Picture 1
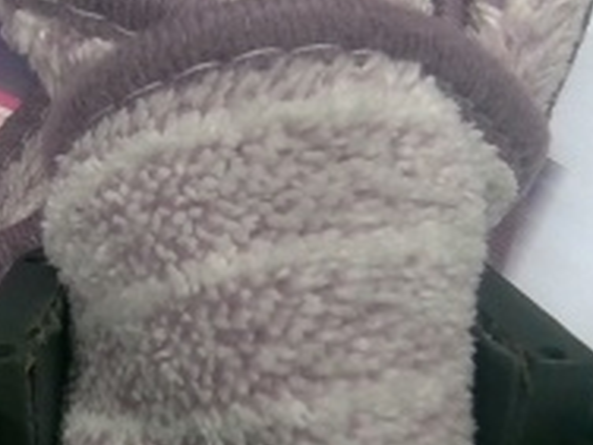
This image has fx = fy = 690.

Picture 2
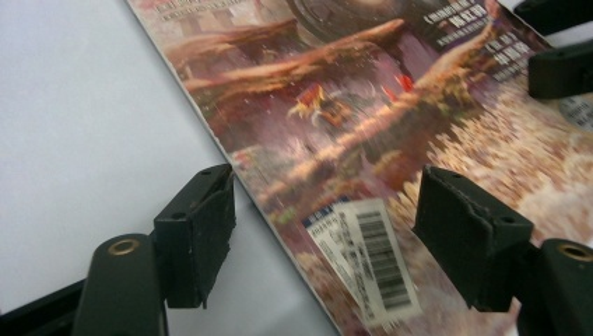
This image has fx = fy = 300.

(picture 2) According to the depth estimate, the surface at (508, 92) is 15 cm from the camera.
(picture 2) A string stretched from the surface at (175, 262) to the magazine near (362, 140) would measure 9 cm.
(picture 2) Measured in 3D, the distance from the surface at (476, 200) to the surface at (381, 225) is 4 cm.
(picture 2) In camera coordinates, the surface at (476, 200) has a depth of 7 cm.
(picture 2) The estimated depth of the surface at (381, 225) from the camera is 11 cm.
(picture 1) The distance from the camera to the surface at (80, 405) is 7 cm.
